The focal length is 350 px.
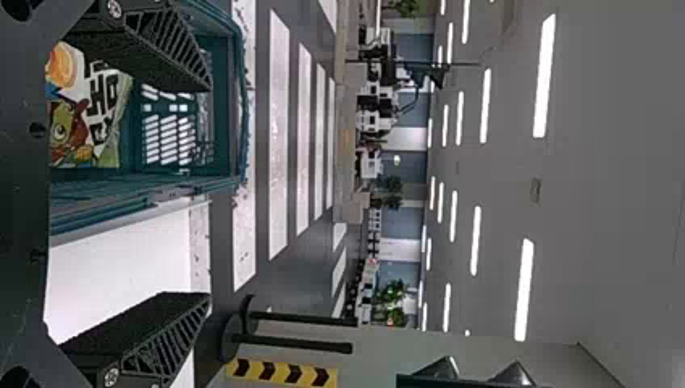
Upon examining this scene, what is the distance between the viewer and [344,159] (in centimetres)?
713.3

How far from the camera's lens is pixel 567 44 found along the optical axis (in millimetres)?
3282

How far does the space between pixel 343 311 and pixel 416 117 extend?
8072 mm

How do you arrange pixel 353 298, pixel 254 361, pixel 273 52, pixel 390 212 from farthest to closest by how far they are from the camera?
pixel 390 212
pixel 353 298
pixel 273 52
pixel 254 361

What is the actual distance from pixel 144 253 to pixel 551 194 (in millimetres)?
3804

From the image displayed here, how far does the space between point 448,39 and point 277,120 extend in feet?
28.10

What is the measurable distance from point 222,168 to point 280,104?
9.953ft

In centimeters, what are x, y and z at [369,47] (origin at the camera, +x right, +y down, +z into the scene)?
(51.6, -282.5, 682.0)

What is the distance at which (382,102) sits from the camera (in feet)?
30.89

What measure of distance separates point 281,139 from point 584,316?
9.925 feet

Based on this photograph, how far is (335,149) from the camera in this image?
21.289 feet

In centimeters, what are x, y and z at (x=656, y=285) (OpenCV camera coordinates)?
(187.3, 55.6, 207.2)

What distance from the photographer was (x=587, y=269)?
278.9 centimetres

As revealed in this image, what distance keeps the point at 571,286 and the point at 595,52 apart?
1.97m

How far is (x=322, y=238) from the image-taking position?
576.3 cm

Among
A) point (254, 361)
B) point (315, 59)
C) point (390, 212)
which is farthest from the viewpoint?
point (390, 212)

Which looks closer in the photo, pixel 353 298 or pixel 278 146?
pixel 278 146

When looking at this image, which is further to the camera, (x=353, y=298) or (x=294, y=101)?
(x=353, y=298)

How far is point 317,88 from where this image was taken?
4851 millimetres

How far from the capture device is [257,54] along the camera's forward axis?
108.09 inches

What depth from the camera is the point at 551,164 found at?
3515 mm

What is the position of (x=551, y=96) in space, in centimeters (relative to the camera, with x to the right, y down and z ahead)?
(213.8, -98.5, 355.8)

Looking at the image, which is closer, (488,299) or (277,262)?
(277,262)
